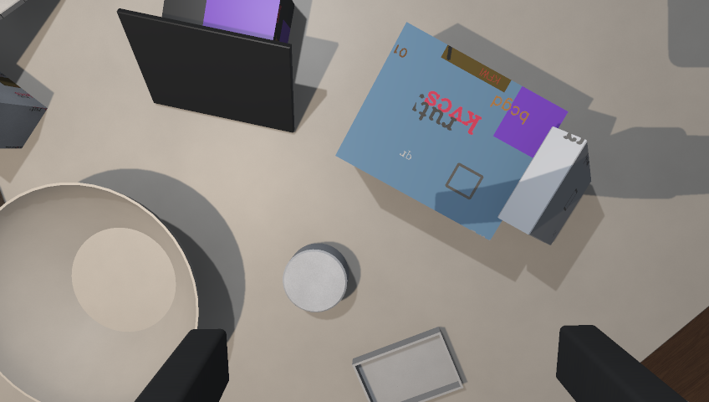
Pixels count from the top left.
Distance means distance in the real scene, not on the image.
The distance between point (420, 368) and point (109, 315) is 25.1 centimetres.
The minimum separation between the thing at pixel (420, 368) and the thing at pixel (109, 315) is 11.8 centimetres.
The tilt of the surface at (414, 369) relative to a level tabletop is 0 deg.
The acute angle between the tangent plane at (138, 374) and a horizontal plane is 52 deg.
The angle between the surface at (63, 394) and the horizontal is 62 deg.
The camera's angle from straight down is 8 deg.
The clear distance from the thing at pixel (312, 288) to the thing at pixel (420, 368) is 5.1 centimetres.
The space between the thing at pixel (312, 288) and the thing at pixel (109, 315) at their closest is 5.7 centimetres.
